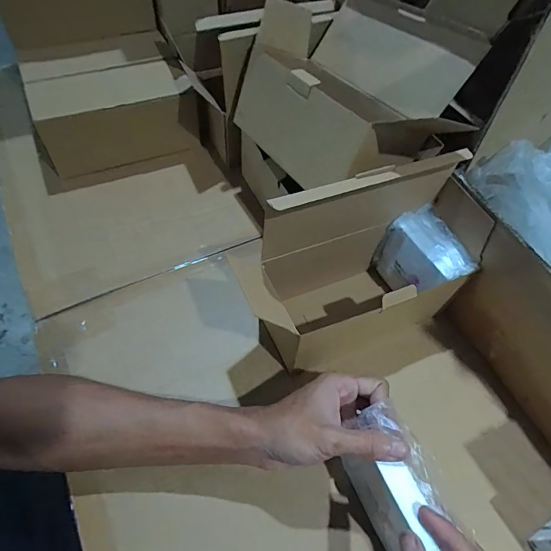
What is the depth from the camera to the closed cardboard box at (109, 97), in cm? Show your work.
Opposite edges: (32, 120), (191, 82)
Physical size across the line of sight ≈ 24.9 cm
Size in the image = sqrt((191 - 32)^2 + (120 - 82)^2) = 163 px
Focal length ≈ 400 px
Depth = focal length * physical size / size in the image = 400 * 24.9 / 163 = 61.1 cm
